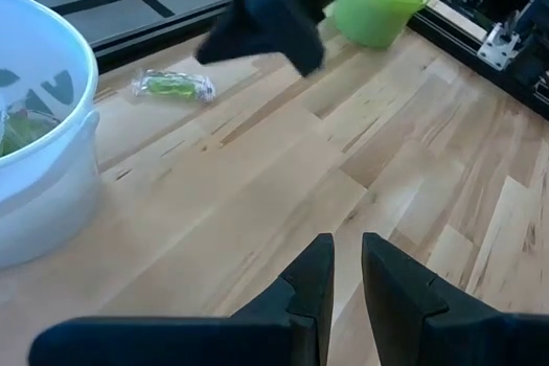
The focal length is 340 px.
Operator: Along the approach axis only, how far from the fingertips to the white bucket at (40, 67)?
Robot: 14.4 cm
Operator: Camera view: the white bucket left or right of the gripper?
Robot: left
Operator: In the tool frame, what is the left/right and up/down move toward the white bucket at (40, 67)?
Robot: left by 19.9 cm, then up by 5.7 cm
